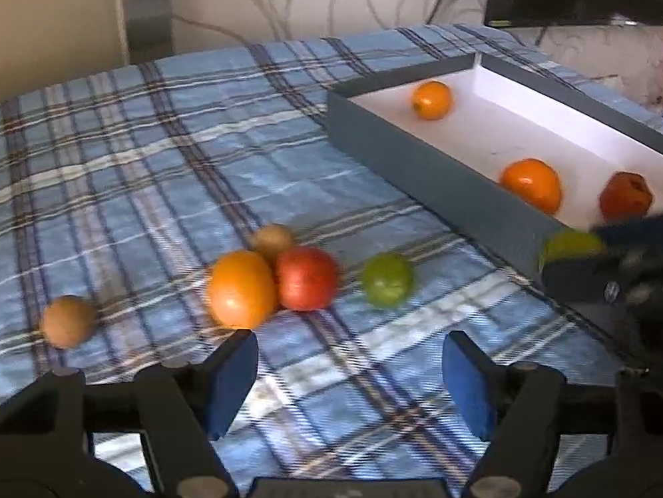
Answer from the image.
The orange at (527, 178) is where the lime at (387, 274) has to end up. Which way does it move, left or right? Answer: Right.
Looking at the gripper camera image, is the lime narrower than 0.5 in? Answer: No.
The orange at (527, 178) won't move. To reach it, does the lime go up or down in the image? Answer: Up.
